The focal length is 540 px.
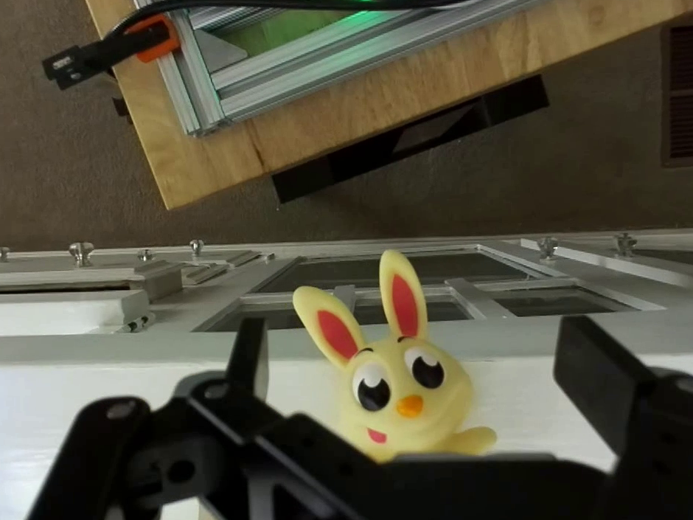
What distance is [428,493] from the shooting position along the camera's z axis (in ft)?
0.268

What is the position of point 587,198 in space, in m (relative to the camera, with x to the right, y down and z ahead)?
(0.548, -0.140, 1.276)

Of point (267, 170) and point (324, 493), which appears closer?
point (324, 493)

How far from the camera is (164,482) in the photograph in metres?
0.112

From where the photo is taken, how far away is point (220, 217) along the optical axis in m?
1.309

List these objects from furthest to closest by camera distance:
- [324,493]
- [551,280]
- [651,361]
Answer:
1. [551,280]
2. [651,361]
3. [324,493]

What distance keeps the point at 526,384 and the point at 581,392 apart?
0.382 feet

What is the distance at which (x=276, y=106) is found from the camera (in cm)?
46.4

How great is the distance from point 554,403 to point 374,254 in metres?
0.914

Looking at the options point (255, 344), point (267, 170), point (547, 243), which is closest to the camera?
point (255, 344)

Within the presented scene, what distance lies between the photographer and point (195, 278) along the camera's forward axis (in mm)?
768

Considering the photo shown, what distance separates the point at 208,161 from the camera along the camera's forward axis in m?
0.482

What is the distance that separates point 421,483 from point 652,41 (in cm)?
142.2

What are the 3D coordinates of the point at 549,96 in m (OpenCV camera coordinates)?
(0.453, -0.367, 1.248)

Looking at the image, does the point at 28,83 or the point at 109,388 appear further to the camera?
the point at 28,83

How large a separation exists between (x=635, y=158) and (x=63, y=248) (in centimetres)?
138.7

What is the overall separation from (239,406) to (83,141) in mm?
1387

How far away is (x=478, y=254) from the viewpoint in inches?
40.83

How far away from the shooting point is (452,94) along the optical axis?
1.536 ft

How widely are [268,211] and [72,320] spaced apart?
0.835 m

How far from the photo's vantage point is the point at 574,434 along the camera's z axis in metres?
0.265

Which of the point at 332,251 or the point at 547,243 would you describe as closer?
the point at 547,243

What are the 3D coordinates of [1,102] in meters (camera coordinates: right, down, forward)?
(-0.858, -0.391, 1.302)
